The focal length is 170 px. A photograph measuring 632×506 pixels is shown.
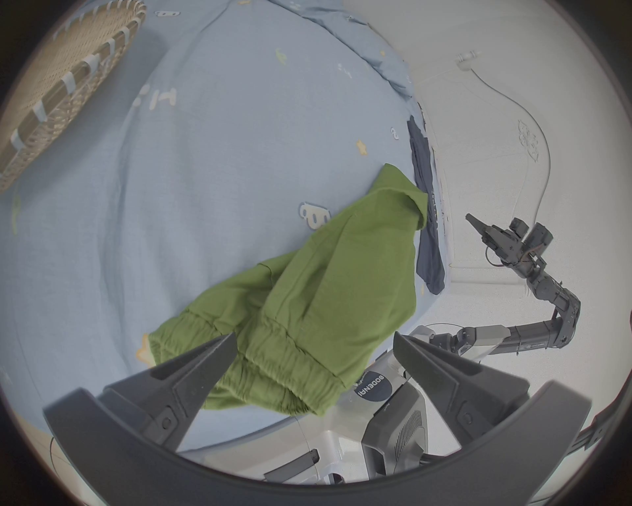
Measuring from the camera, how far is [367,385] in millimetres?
258

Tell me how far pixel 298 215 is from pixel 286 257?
0.191 feet

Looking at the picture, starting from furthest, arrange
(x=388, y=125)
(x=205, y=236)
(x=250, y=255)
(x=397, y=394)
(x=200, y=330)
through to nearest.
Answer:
1. (x=388, y=125)
2. (x=397, y=394)
3. (x=250, y=255)
4. (x=205, y=236)
5. (x=200, y=330)

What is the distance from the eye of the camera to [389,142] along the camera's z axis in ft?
1.274

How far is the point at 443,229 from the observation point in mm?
745

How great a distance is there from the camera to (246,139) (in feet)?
0.521

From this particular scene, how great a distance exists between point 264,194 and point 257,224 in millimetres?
34

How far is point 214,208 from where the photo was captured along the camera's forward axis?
0.465ft

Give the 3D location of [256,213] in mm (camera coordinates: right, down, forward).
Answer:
(-62, -41, 169)

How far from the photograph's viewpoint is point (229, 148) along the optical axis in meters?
0.148

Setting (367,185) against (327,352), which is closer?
(327,352)

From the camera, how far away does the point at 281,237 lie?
0.188 meters

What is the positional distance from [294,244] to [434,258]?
1.857 ft

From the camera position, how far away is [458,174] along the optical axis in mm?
678

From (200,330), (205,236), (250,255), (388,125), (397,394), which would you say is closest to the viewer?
(200,330)

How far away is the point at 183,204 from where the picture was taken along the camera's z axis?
0.407ft

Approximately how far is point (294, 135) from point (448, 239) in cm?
91.3

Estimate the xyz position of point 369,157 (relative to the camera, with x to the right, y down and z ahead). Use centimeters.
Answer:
(10.9, -19.6, 31.3)

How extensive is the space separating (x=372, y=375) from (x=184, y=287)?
13.90 inches

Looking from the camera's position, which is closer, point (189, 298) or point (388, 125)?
point (189, 298)

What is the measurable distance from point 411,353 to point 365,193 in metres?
0.278

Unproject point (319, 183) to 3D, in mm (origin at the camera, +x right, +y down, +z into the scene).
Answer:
(5, -96, 225)

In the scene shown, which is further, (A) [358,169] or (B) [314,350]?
(A) [358,169]
